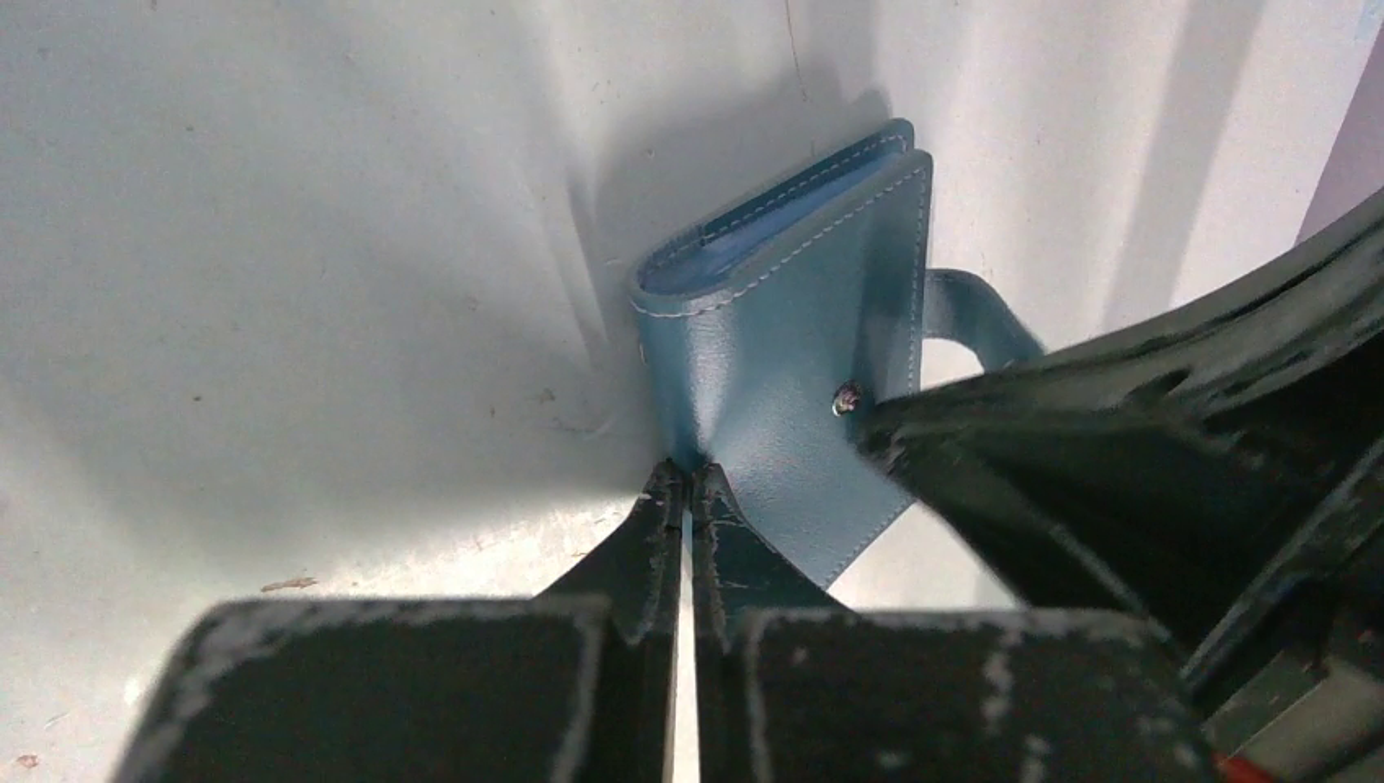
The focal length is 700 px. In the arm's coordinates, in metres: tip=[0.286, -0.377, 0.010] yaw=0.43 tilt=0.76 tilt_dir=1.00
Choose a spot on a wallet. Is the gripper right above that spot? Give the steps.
Wallet: at (785, 297)
Spot straight below the gripper: (674, 470)
Offset right in the image ≈ 0.018 m
Offset up in the image ≈ 0.039 m
Image right, in the arm's axes = (cos(yaw), sin(yaw)) = (cos(0.43), sin(0.43)) = (0.909, 0.417)
Image up, in the arm's axes = (-sin(yaw), cos(yaw)) = (-0.417, 0.909)
Move = offset right × image right + offset up × image up = 0.018 × (0.909, 0.417) + 0.039 × (-0.417, 0.909) = (0.000, 0.043) m
New position = tip + move = (0.286, -0.377) + (0.000, 0.043) = (0.286, -0.334) m
Length of the move = √(0.000² + 0.043²) = 0.043 m
Lined up (within 0.02 m)? 0.043 ≥ 0.02, so no
